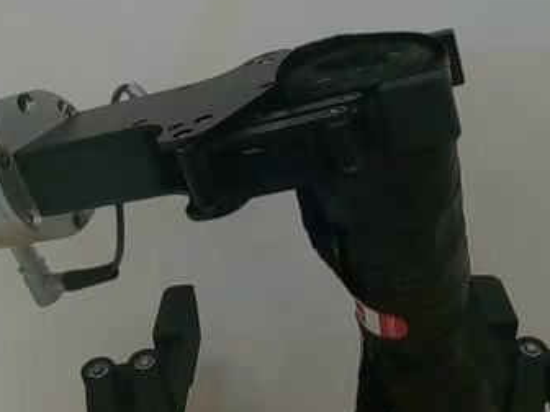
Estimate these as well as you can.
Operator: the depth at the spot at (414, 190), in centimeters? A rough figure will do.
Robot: About 18 centimeters.
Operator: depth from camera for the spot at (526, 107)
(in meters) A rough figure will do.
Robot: About 0.31 meters.
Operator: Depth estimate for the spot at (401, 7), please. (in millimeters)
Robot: About 338 millimeters.
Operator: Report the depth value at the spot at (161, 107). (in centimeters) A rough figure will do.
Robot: About 21 centimeters.
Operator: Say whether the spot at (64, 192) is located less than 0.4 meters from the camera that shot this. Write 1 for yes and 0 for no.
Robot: 1
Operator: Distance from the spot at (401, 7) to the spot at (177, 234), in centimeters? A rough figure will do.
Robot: About 23 centimeters.
